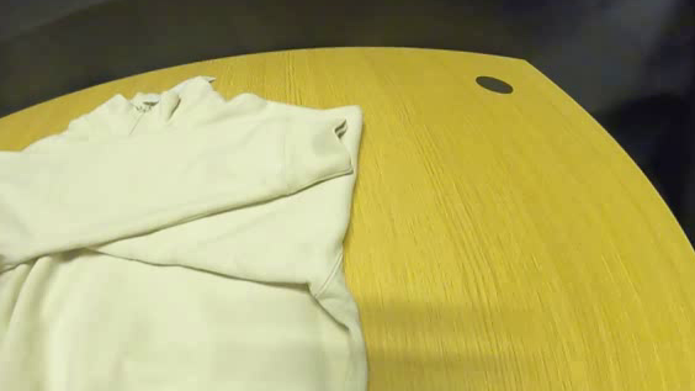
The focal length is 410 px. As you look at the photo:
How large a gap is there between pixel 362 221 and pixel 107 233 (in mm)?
209

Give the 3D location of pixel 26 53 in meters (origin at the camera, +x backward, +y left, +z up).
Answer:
(-0.503, 0.522, 0.350)

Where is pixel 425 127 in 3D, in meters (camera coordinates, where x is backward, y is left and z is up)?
(-0.435, -0.089, 0.088)

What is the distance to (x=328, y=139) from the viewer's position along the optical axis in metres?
0.359

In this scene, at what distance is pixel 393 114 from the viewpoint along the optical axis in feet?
1.500

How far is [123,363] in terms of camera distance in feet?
0.674

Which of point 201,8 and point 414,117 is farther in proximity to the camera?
point 201,8

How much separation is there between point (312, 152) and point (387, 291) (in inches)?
6.13

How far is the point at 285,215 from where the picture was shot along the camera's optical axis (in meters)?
0.302

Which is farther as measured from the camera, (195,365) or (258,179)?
(258,179)

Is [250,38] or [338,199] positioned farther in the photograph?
[250,38]

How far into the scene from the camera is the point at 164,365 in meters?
0.208

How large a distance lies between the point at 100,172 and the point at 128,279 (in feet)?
0.614

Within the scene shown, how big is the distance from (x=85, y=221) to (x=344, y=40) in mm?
523

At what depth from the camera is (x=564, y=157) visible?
0.411m

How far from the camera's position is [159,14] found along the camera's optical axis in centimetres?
53.5

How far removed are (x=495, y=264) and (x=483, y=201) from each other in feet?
0.248

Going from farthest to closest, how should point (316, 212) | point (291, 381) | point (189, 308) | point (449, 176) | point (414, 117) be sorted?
1. point (414, 117)
2. point (449, 176)
3. point (316, 212)
4. point (189, 308)
5. point (291, 381)

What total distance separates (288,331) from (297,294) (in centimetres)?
3.1

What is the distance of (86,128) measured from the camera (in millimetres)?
462

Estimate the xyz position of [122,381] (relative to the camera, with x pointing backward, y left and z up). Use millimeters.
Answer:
(-195, 142, -130)

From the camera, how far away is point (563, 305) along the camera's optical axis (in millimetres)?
259

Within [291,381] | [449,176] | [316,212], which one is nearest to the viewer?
[291,381]
